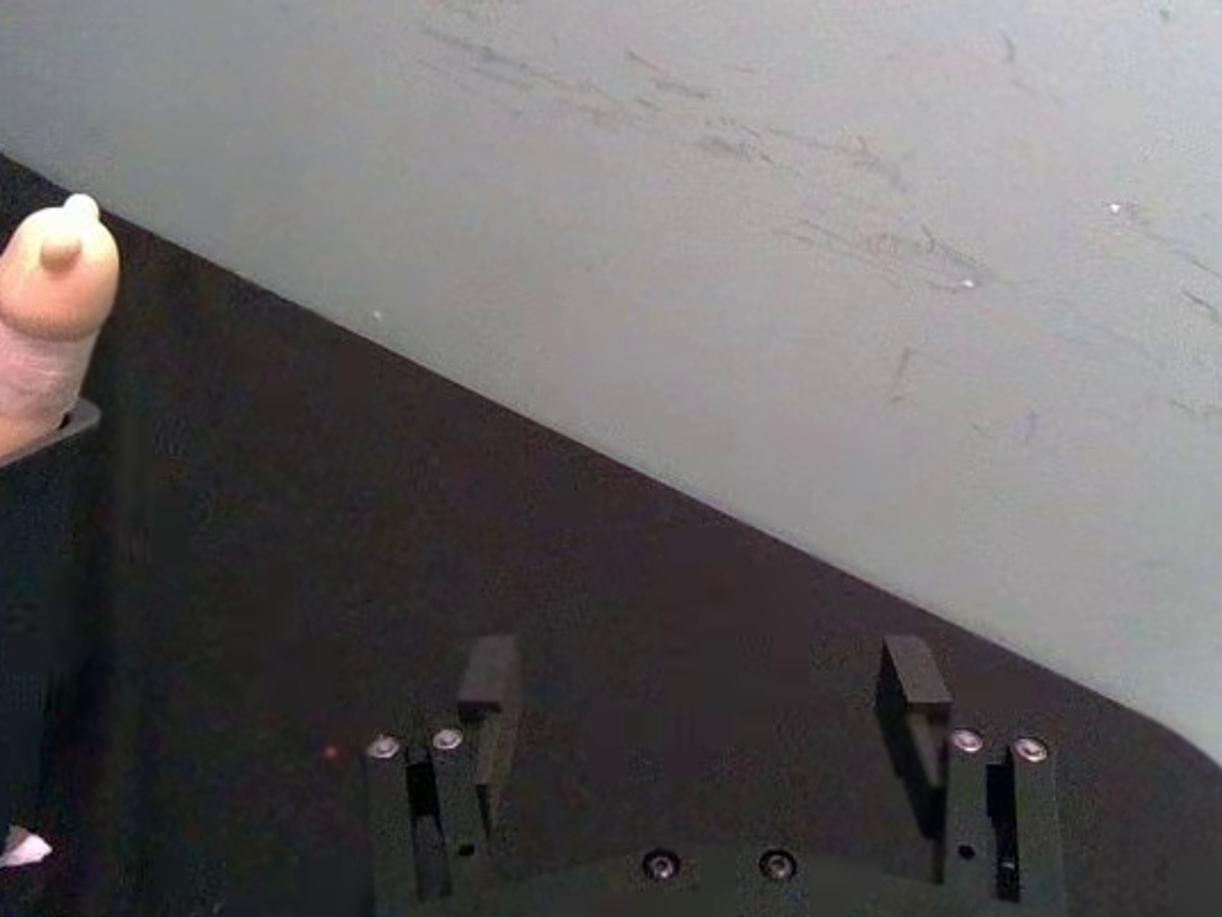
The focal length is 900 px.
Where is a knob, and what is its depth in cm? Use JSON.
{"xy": [44, 327], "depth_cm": 14.3}
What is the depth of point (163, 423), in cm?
35.7
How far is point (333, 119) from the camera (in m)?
0.441
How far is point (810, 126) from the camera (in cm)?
38.1
